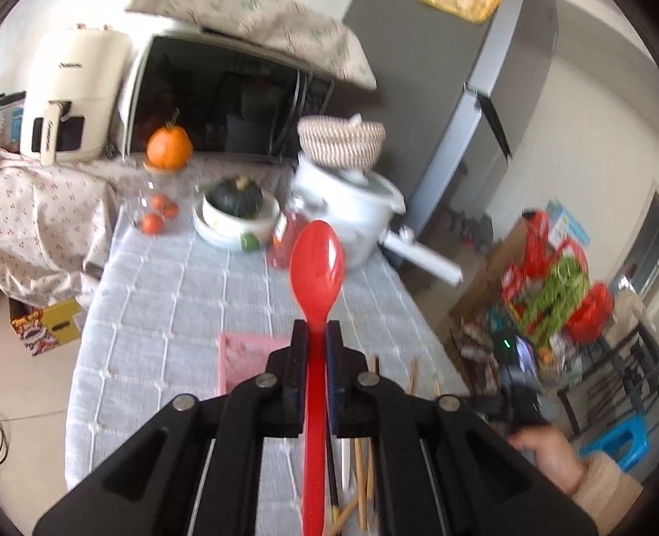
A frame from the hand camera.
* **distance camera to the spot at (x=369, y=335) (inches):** 17.4
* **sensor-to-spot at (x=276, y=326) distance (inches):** 14.9
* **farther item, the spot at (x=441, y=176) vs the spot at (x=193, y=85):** spot at (x=441, y=176)
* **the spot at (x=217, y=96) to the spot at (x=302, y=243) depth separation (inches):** 10.3
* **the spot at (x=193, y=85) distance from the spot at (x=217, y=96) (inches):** 2.4
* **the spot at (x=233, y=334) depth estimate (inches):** 8.9
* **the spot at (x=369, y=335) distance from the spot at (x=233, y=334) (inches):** 10.7
